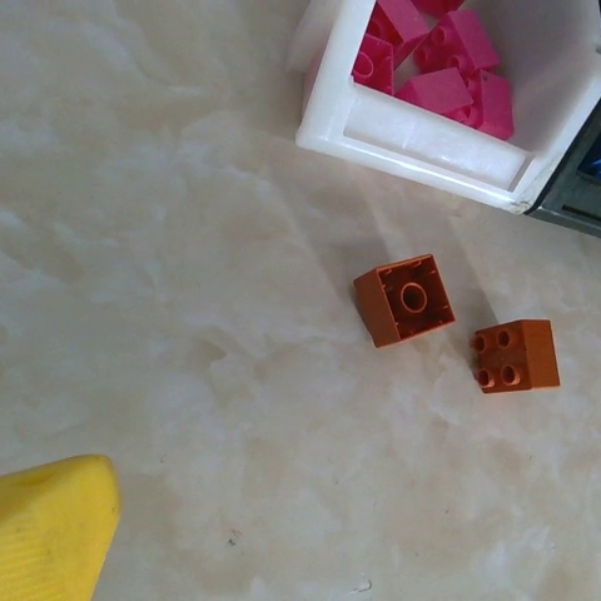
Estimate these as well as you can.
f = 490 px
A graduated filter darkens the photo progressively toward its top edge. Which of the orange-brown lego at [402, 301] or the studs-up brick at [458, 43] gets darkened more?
the studs-up brick
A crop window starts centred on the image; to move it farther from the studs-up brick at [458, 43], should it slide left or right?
left
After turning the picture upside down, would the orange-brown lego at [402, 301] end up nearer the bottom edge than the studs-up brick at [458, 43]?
no
